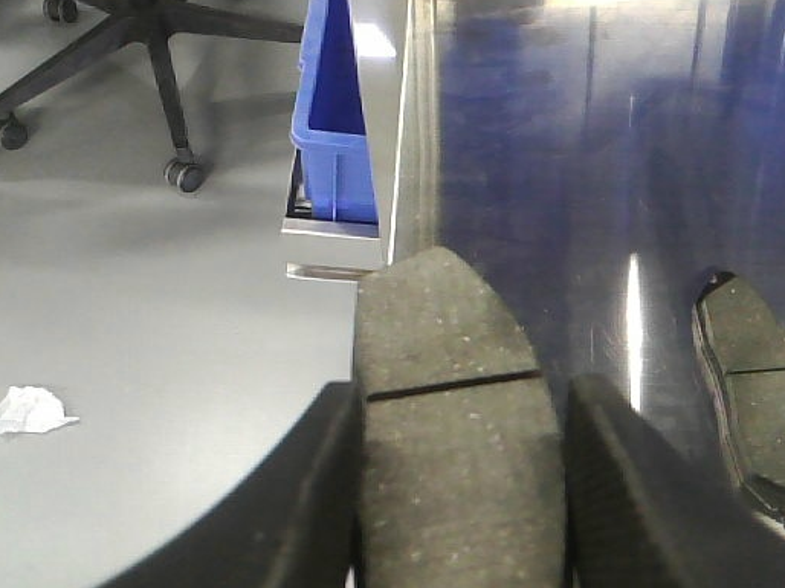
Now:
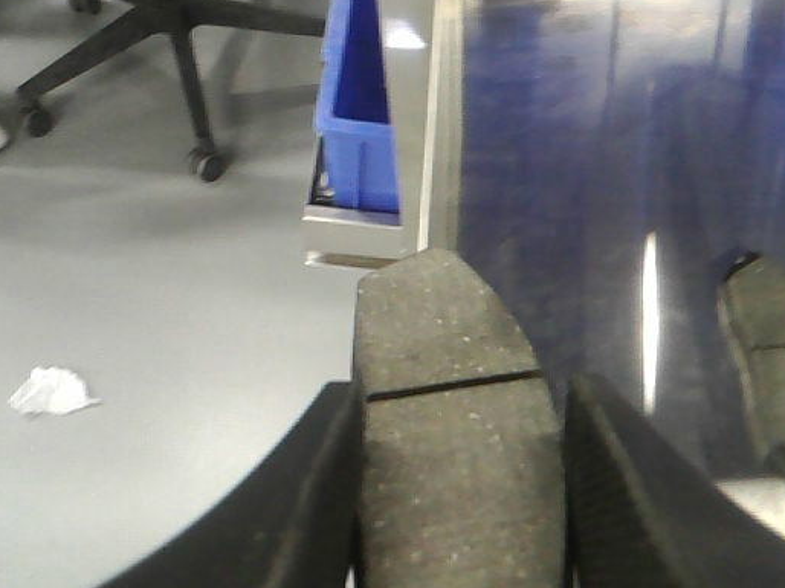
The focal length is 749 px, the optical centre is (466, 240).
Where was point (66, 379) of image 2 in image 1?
[43, 397]
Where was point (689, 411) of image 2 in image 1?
hidden
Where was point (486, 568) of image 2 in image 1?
moved
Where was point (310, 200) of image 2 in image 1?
[288, 212]
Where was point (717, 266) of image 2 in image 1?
[691, 287]
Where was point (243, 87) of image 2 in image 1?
[222, 95]
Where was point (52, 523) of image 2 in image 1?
[31, 543]
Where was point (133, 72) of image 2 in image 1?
[110, 82]
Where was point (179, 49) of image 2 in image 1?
[156, 58]
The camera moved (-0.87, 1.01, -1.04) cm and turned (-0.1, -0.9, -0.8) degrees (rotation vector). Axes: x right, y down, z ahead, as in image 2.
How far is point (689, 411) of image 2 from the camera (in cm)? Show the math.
In image 1: hidden, so can't triangulate
Depth ~ 32.6 cm
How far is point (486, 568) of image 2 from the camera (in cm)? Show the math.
In image 1: it moved, so can't triangulate
Depth ~ 9.9 cm
